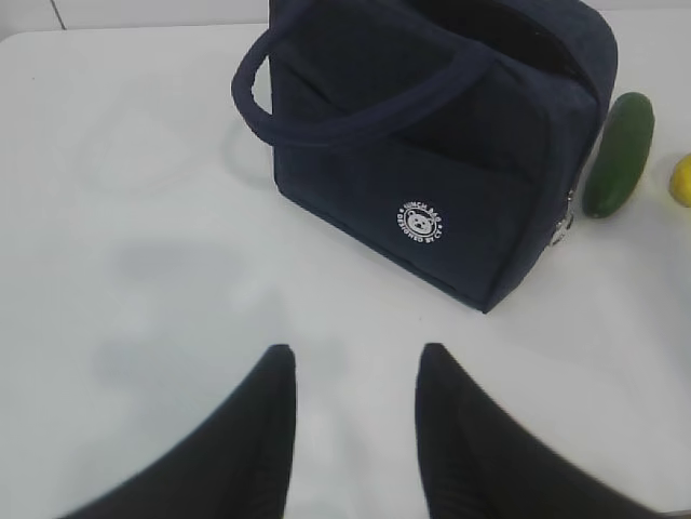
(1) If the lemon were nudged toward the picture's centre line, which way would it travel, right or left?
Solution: Left.
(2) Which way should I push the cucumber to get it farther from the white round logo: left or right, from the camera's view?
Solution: Right.
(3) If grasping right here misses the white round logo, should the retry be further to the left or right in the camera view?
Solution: Right.
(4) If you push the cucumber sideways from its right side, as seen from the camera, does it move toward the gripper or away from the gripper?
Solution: Toward the gripper.
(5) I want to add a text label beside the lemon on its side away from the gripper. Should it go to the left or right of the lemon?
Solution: Right.
